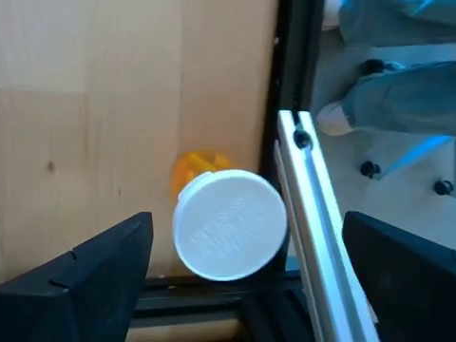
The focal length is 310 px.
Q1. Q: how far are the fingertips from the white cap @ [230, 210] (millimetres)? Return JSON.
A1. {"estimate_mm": 9}

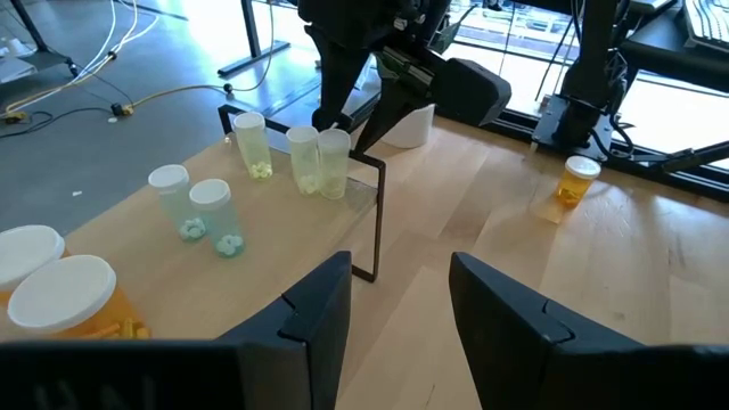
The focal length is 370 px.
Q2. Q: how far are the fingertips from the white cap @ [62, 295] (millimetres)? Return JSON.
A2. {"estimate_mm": 192}

